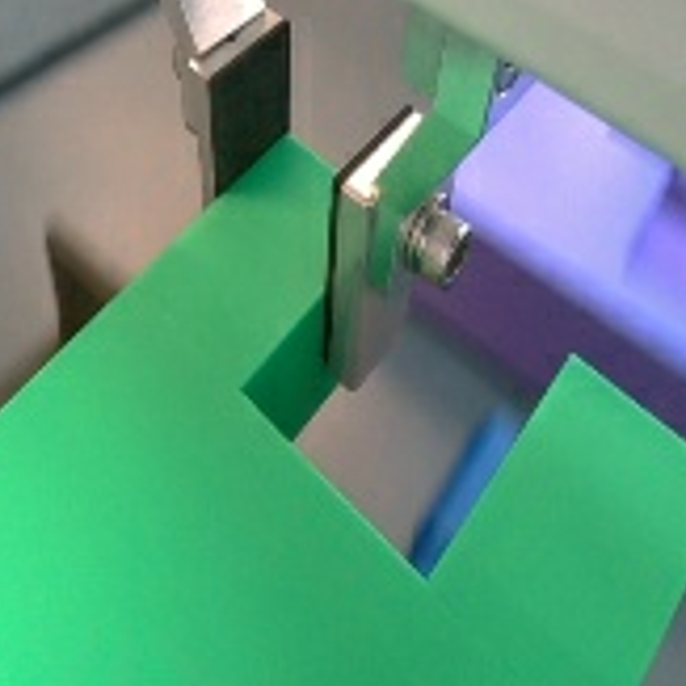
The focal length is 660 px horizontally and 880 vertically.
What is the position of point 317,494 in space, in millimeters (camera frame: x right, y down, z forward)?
(-5, 20, 114)

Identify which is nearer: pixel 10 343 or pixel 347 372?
pixel 347 372

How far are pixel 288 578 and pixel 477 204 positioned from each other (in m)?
0.213

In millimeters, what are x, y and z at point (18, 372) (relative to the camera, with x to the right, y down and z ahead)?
(-141, 9, 273)

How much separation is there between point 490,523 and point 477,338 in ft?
0.669

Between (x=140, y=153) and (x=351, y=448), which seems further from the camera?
(x=140, y=153)

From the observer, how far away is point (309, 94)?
0.423m

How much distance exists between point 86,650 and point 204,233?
7.1 centimetres

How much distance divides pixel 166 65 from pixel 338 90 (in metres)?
0.111

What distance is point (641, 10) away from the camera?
0.219 ft

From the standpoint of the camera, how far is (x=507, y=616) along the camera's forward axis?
0.355ft

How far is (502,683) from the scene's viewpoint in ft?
0.334

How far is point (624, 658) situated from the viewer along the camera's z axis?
0.106 metres

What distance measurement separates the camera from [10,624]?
10.1 cm

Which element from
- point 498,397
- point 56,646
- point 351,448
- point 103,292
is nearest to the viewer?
point 56,646

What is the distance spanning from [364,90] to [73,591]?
14.45 inches

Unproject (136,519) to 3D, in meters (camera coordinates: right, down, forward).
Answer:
(-0.036, 0.023, 0.112)

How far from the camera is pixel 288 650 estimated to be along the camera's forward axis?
0.335 ft

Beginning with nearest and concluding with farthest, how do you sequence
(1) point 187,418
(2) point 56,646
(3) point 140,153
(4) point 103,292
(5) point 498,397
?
(2) point 56,646
(1) point 187,418
(4) point 103,292
(5) point 498,397
(3) point 140,153

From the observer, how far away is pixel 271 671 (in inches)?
3.97

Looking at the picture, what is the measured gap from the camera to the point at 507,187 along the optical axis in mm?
305

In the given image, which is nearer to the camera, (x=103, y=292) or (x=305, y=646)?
(x=305, y=646)

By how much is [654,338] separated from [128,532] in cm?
22.3
